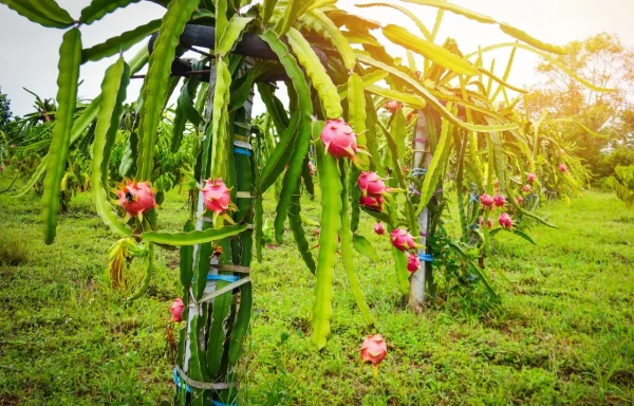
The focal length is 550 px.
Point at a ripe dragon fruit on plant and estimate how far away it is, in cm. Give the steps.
Location: (136, 198)
Edges: (114, 190), (155, 206)
Size in pixels = sqrt((155 - 114)^2 + (206 - 190)^2) = 44 px
True size: about 10.8 cm
Distance = focal length * true size / size in pixels = 550 * 10.8 / 44 = 135.0 cm
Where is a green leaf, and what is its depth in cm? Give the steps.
Location: (61, 128)
Edges: (47, 242), (74, 29)
Size in pixels = sqrt((74 - 47)^2 + (242 - 29)^2) = 215 px
True size: about 57.6 cm
Distance = focal length * true size / size in pixels = 550 * 57.6 / 215 = 147.3 cm
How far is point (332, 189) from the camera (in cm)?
144.2
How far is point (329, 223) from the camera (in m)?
1.459
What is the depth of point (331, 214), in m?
1.462
